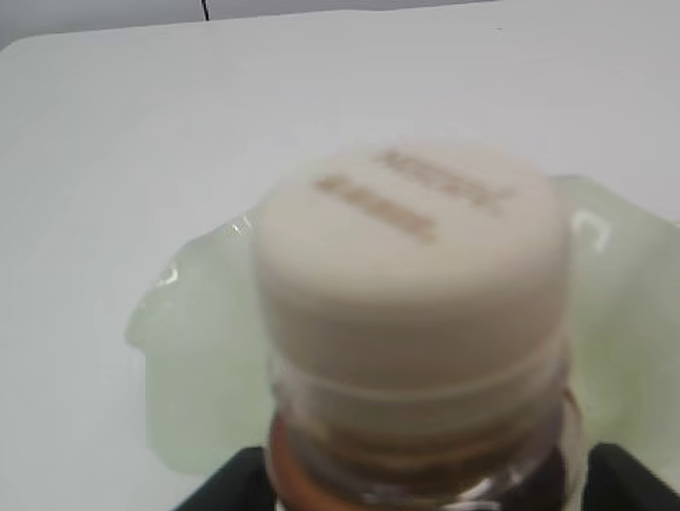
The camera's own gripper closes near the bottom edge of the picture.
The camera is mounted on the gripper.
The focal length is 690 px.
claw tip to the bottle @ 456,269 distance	7.0 cm
